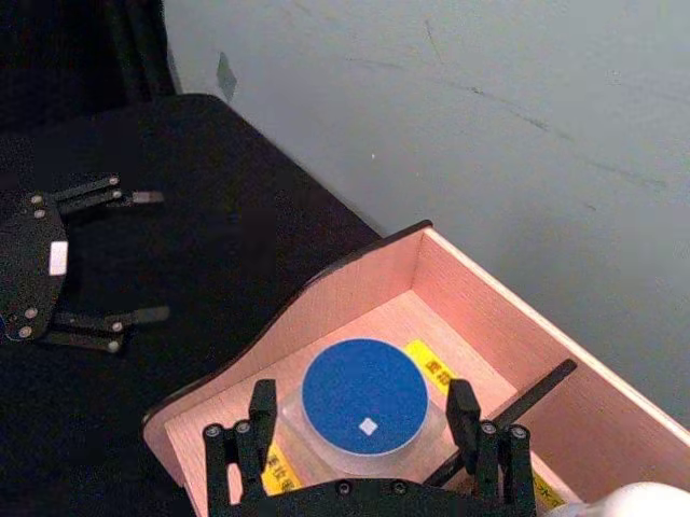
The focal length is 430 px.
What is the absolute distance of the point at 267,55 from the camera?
50.8cm

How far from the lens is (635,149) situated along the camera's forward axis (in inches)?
9.07

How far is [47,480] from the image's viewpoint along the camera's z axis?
0.272m

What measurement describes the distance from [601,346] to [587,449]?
0.365 feet

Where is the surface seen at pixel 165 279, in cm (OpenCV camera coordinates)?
(-16.8, 2.0, 40.1)

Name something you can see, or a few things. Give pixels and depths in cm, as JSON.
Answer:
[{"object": "blue-lidded jar", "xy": [363, 395], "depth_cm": 17.3}]

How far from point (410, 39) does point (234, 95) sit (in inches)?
15.09

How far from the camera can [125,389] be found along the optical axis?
1.046 feet

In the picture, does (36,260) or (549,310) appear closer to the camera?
(36,260)

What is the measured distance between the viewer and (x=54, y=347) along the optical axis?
0.218m

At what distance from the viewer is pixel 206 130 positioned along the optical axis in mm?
599

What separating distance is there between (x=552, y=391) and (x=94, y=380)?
0.316 m

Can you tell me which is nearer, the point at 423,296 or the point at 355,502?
the point at 355,502

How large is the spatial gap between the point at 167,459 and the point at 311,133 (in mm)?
377

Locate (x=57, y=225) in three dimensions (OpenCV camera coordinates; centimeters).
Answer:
(-16.1, -1.9, 23.8)

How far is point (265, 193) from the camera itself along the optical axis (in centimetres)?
50.4

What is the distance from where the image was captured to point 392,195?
421 millimetres

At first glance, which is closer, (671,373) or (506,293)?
(506,293)
